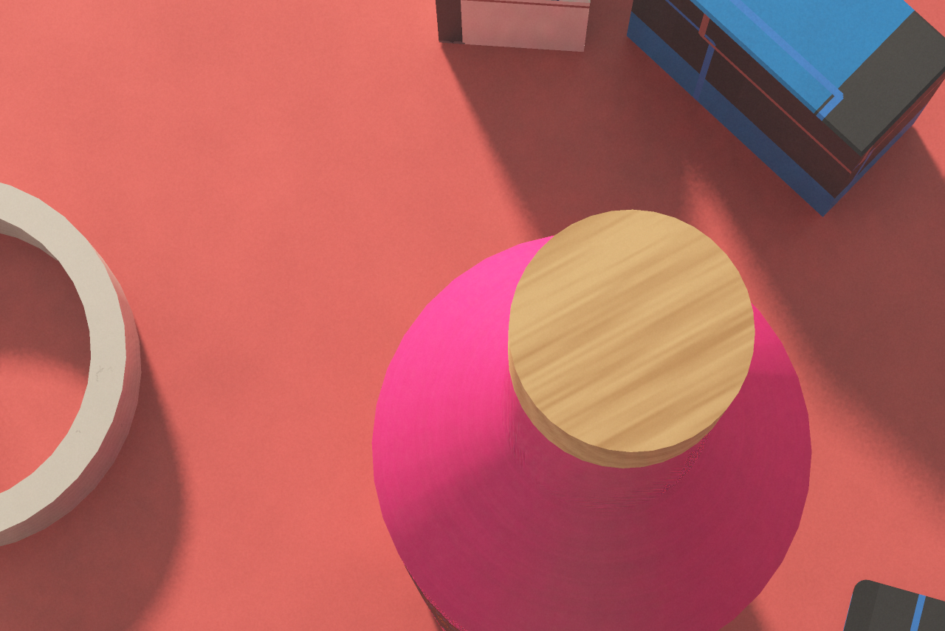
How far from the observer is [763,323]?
0.384m

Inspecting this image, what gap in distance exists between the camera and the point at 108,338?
55.2 centimetres

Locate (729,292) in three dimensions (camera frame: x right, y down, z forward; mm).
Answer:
(31, -3, 271)

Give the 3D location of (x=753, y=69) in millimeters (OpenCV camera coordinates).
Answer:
(67, -59, 530)

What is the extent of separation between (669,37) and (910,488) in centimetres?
13.0

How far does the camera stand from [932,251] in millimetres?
579

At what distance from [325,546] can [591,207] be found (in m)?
0.112

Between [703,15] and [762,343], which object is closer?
[762,343]

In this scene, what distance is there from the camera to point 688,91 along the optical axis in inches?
23.03

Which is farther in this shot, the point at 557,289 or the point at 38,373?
the point at 38,373

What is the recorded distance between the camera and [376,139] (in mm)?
586

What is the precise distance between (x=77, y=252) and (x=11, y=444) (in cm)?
5.5

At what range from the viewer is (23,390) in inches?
22.61

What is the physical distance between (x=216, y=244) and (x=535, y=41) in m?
0.099

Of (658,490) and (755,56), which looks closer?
(658,490)

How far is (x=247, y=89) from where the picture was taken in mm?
589

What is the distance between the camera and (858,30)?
52.4cm

